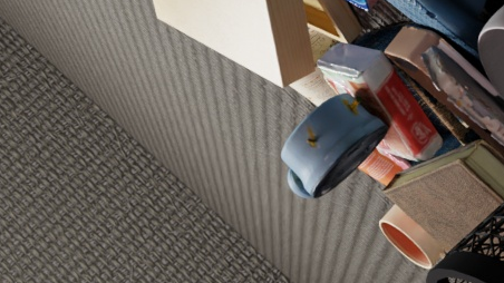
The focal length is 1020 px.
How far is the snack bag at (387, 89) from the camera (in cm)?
91.4
